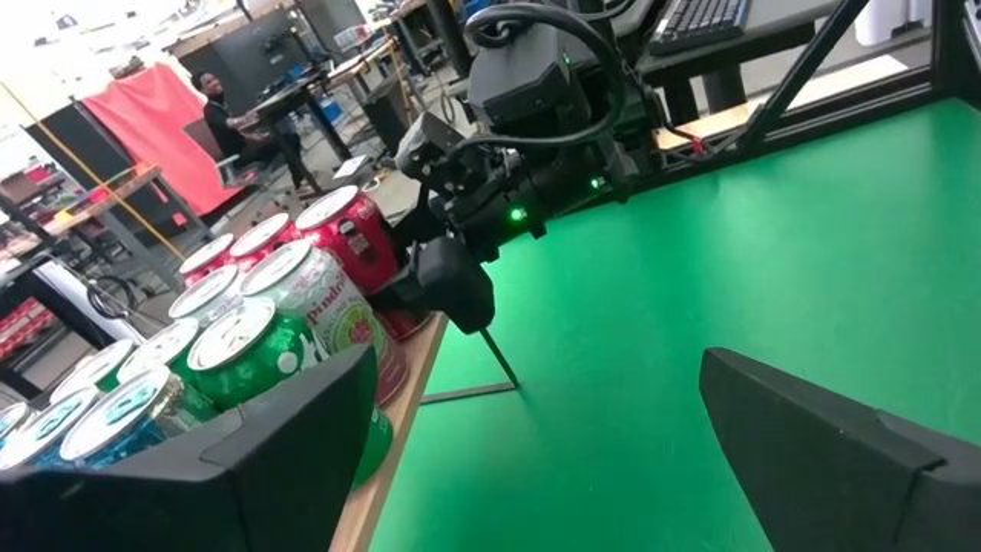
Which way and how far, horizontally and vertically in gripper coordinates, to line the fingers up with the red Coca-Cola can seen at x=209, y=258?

Left 9.6 inches / down 2.6 inches.

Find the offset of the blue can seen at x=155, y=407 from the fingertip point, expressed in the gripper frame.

Left 6.4 inches / down 2.9 inches / forward 3.6 inches.

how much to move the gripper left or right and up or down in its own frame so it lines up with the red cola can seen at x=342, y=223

Left 4.8 inches / down 1.1 inches.

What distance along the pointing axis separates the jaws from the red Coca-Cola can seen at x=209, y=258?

11.3 inches.

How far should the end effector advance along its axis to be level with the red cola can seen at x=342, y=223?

10.0 inches.

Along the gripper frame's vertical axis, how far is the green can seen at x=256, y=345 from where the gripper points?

Down 2.4 inches.

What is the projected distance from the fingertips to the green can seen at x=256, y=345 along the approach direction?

4.9 inches.

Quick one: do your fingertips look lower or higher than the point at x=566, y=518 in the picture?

Higher.

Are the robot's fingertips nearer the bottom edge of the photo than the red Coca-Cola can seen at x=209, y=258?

Yes.

